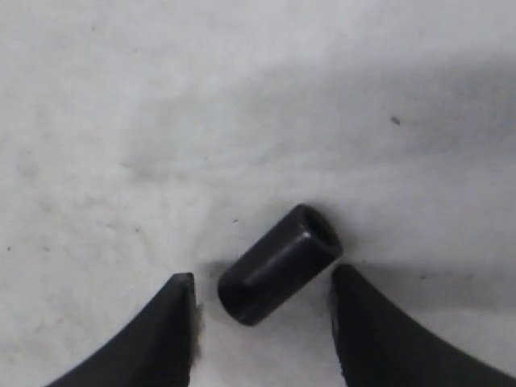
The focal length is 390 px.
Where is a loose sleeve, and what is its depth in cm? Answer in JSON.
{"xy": [278, 264], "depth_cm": 10.4}
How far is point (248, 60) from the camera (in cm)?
9.6
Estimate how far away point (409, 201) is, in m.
0.10
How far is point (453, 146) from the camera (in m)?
0.10
